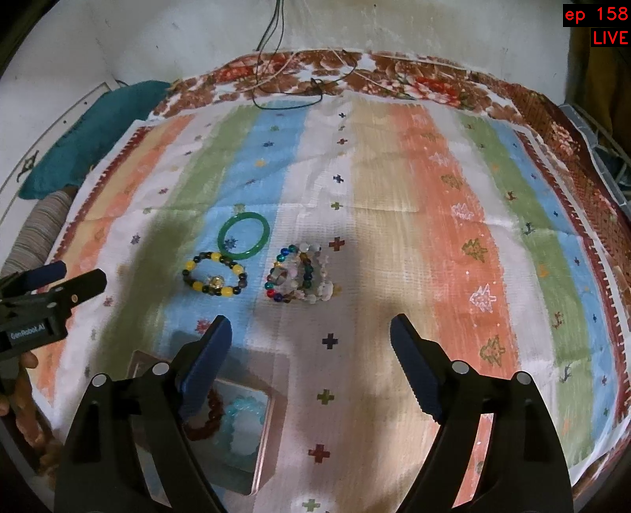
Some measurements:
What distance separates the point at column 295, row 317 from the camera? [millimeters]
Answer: 247 millimetres.
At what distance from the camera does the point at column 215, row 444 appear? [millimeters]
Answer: 172 millimetres.
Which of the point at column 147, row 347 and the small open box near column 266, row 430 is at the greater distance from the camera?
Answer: The point at column 147, row 347.
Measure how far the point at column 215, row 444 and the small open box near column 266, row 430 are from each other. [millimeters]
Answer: 59 millimetres.
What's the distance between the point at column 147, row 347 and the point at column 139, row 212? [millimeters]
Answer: 262 millimetres.
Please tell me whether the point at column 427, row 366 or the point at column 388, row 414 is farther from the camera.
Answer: The point at column 388, row 414.
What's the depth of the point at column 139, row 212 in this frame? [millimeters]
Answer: 357 millimetres.
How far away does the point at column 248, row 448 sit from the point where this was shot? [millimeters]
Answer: 171 millimetres.
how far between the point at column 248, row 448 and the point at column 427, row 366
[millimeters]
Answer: 200 millimetres.
